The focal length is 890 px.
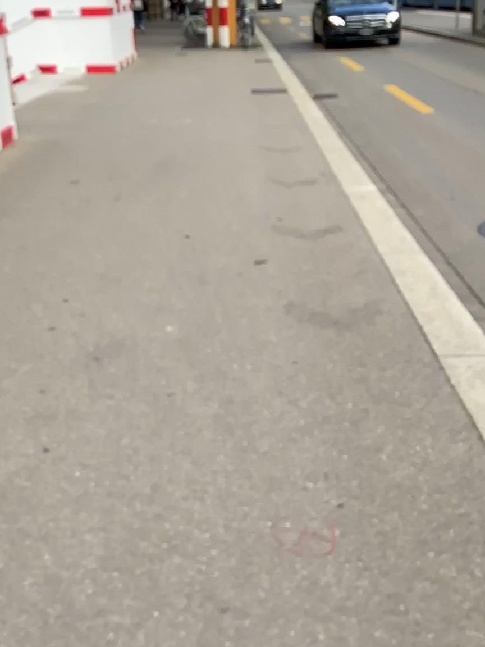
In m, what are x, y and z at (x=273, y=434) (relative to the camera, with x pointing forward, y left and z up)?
(2.86, -0.10, -0.35)

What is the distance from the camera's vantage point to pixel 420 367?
339cm

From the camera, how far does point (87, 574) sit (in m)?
2.21

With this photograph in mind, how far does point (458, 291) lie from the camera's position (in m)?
4.23

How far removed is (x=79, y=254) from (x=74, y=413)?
188 centimetres

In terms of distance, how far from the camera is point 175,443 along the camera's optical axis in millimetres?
2809

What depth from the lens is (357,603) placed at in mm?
2106

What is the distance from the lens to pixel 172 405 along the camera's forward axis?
10.0 feet

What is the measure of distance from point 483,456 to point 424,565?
0.61m

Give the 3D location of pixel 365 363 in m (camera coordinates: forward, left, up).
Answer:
(3.40, -0.47, -0.15)

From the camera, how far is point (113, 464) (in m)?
2.69

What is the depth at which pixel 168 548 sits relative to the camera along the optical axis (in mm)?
2308

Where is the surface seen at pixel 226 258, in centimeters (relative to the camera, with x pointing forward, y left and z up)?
(463, 8, 34)

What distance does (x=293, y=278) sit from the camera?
433 cm
